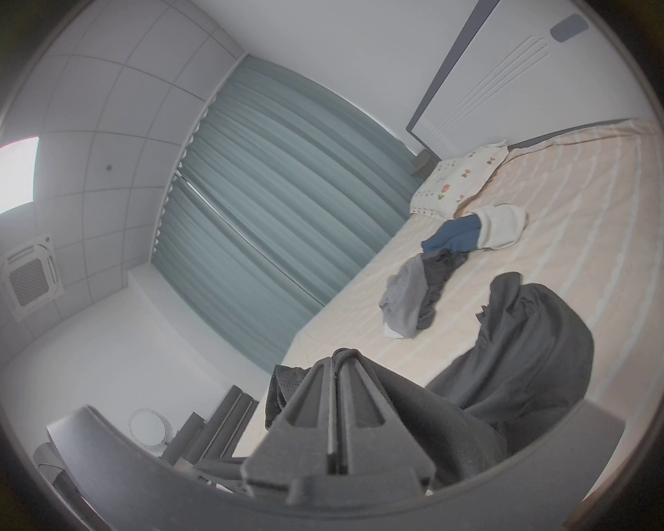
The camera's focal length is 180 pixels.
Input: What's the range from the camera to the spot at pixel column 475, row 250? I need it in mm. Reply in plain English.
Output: The estimated depth of the spot at pixel column 475, row 250 from the camera is 430 millimetres.
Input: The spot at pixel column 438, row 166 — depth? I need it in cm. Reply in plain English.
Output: In this image, the depth of the spot at pixel column 438, row 166 is roughly 100.0 centimetres.
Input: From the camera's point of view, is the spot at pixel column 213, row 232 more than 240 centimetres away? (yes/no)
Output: no
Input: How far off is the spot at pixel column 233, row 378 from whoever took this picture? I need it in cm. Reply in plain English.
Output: The distance from the camera to the spot at pixel column 233, row 378 is 210.4 centimetres.
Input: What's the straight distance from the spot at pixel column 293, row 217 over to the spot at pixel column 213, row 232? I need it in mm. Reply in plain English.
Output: distance from the spot at pixel column 293, row 217 to the spot at pixel column 213, row 232 is roughly 1052 millimetres
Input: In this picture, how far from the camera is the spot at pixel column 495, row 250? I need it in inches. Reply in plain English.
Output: From the viewpoint of this photo, the spot at pixel column 495, row 250 is 14.0 inches away.
